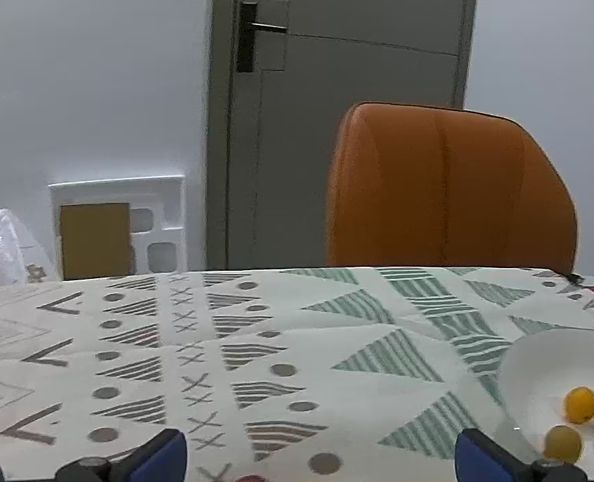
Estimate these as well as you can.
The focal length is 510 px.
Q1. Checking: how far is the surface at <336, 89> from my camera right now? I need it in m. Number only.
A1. 1.646

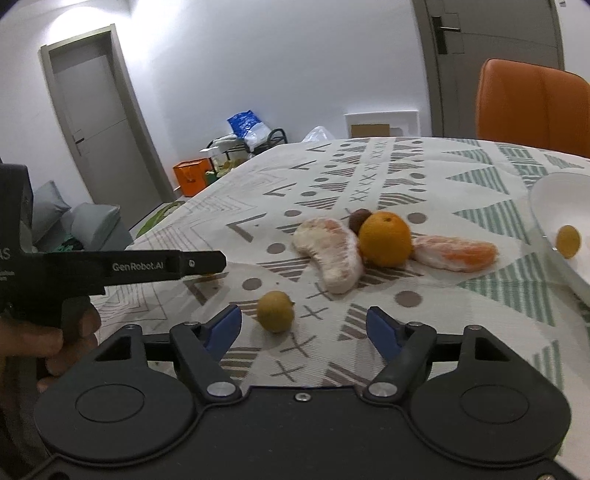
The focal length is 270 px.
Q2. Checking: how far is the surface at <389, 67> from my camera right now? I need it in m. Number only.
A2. 1.295

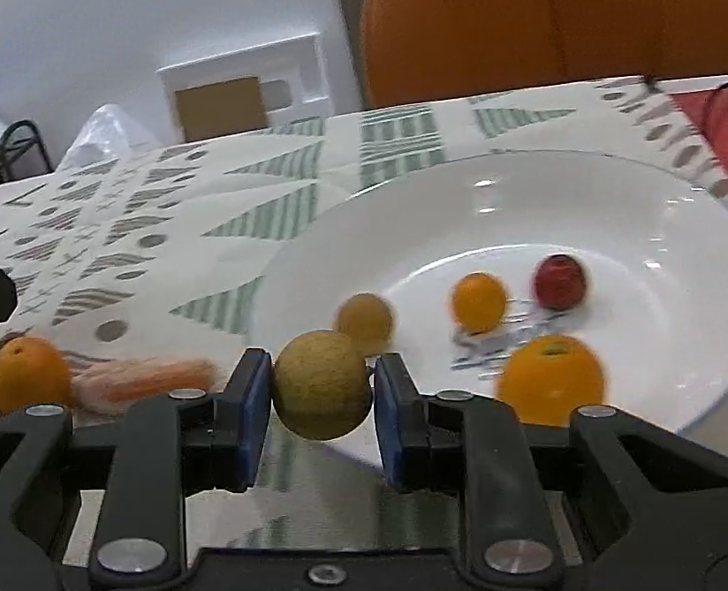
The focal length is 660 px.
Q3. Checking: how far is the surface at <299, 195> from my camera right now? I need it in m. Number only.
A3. 0.422

